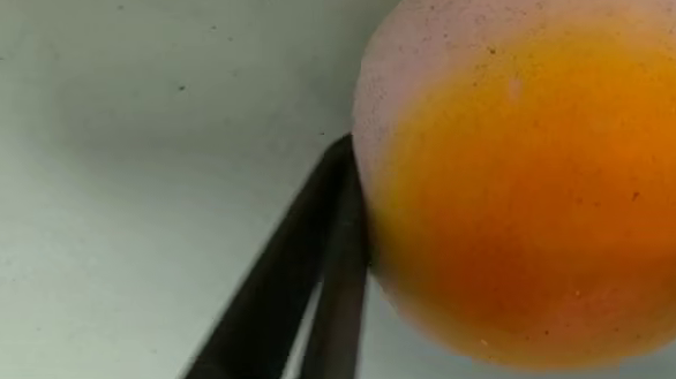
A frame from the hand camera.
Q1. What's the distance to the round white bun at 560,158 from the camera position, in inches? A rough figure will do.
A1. Around 4 inches.

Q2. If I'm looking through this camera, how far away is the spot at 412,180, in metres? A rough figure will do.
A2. Around 0.10 metres.

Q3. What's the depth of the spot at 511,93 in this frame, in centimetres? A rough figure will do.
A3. Around 9 centimetres.

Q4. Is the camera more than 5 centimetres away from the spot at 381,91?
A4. Yep.

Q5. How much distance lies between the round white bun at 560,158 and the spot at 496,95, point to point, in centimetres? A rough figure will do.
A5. Around 1 centimetre.

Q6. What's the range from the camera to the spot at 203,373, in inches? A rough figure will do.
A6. Around 3 inches.

